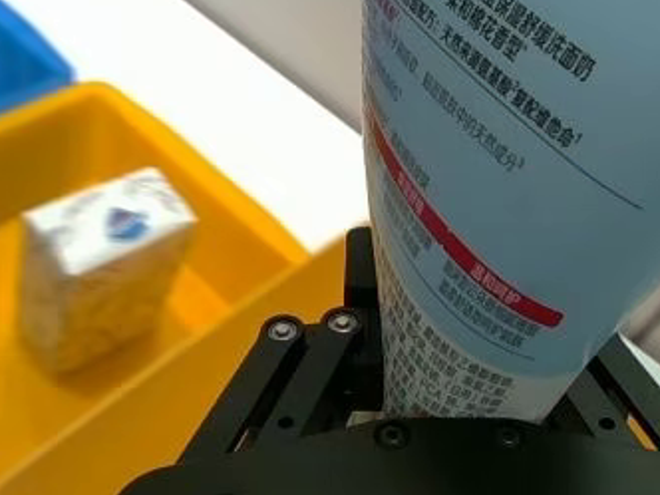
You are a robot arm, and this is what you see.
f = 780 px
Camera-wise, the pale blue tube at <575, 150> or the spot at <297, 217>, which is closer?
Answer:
The pale blue tube at <575, 150>.
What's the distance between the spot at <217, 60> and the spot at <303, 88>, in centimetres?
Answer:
~6.4 centimetres.
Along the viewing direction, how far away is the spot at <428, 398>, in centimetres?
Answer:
~13.0 centimetres.
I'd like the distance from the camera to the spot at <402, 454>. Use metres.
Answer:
~0.119 metres.
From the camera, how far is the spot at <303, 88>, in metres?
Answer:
~0.572 metres.
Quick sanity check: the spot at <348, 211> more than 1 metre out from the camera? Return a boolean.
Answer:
False
